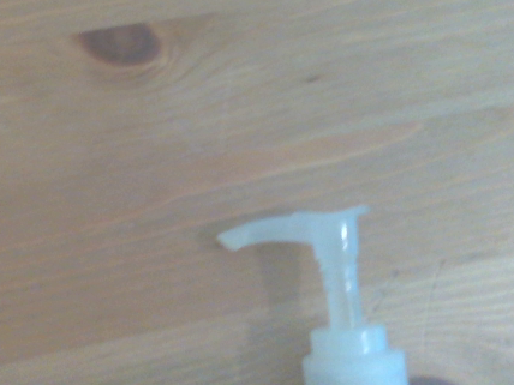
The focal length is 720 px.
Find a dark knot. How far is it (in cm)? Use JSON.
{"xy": [119, 43], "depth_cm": 23.8}
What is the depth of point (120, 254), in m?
0.222
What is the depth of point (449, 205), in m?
0.234
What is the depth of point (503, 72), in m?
0.246
